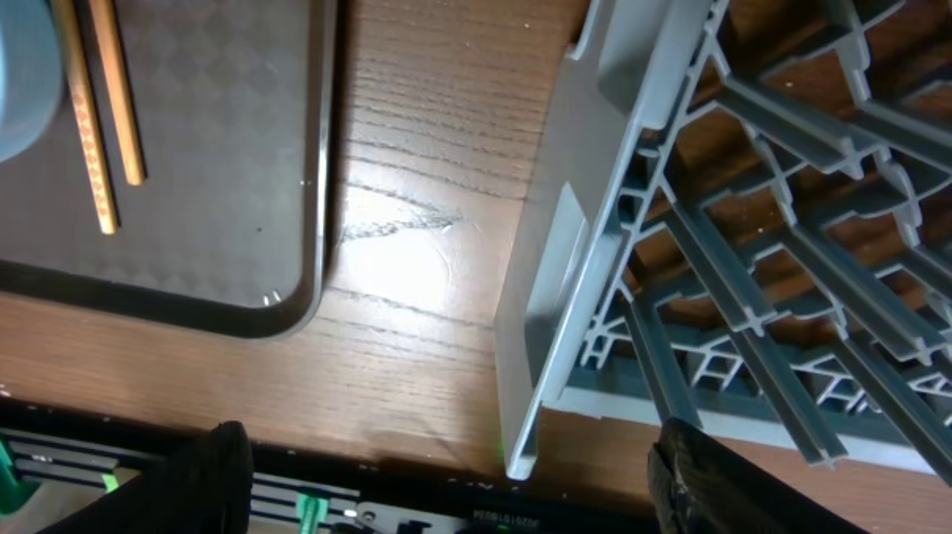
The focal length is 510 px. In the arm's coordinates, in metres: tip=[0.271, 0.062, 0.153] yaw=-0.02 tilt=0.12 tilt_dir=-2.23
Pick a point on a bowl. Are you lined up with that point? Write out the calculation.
Bowl: at (0, 41)
Going straight down, the gripper lands at: (470, 174)
Gap right in the picture ≈ -0.170 m
Gap up in the picture ≈ 0.060 m
Picture right, in the arm's axes = (cos(yaw), sin(yaw)) = (cos(-0.02), sin(-0.02)) = (1.000, -0.020)
Picture up, in the arm's axes = (-sin(yaw), cos(yaw)) = (0.020, 1.000)
Move = gap right × picture right + gap up × picture up = -0.170 × (1.000, -0.020) + 0.060 × (0.020, 1.000) = (-0.169, 0.063) m
New position = tip + move = (0.271, 0.062) + (-0.169, 0.063) = (0.102, 0.125) m
Length of the move = √((-0.169)² + 0.063²) = 0.180 m
Lined up (within 0.02 m)? 0.180 ≥ 0.02, so no
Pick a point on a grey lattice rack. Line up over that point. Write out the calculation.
Grey lattice rack: at (837, 399)
Going straight down, the gripper lands at: (470, 174)
Gap right in the picture ≈ 0.200 m
Gap up in the picture ≈ -0.115 m
Picture right, in the arm's axes = (cos(yaw), sin(yaw)) = (cos(-0.02), sin(-0.02)) = (1.000, -0.020)
Picture up, in the arm's axes = (-sin(yaw), cos(yaw)) = (0.020, 1.000)
Move = gap right × picture right + gap up × picture up = 0.200 × (1.000, -0.020) + (-0.115) × (0.020, 1.000) = (0.198, -0.119) m
New position = tip + move = (0.271, 0.062) + (0.198, -0.119) = (0.469, -0.057) m
Length of the move = √(0.198² + (-0.119)²) = 0.231 m
Lined up before the move (within 0.02 m)? 0.231 ≥ 0.02, so no
